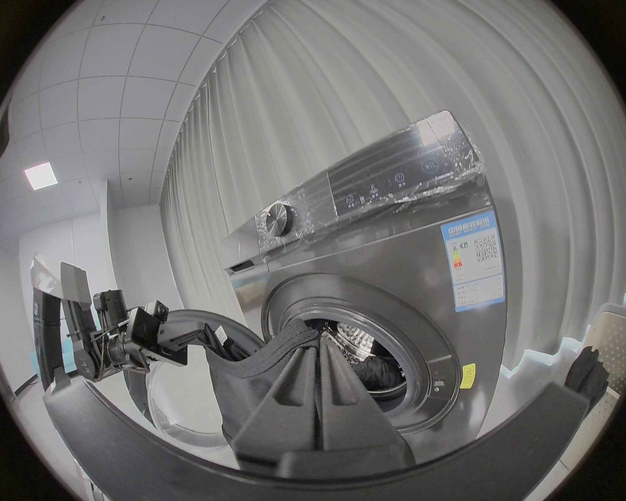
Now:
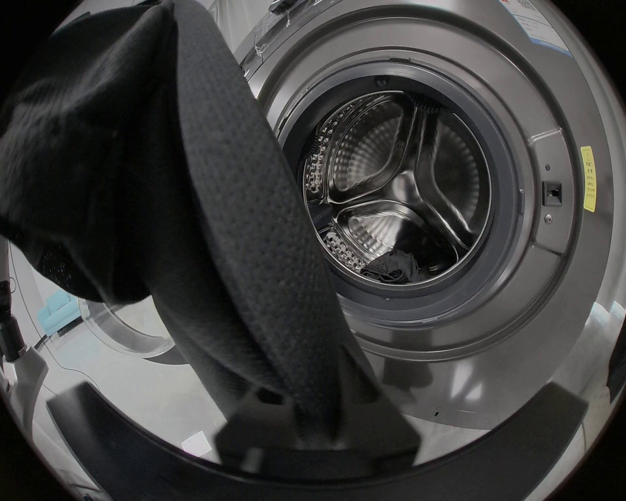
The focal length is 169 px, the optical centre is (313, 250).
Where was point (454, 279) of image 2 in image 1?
[398, 395]
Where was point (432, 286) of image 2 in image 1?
[388, 395]
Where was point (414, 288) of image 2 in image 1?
[379, 395]
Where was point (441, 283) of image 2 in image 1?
[392, 394]
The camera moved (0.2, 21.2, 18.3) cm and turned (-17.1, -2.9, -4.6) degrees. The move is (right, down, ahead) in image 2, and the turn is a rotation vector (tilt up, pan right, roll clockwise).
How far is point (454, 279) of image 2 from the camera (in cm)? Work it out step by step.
In image 1: (398, 395)
Lens distortion: too large to triangulate
Depth ≈ 18.1 cm
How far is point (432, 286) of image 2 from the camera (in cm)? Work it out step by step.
In image 1: (388, 395)
Lens distortion: too large to triangulate
Depth ≈ 21.4 cm
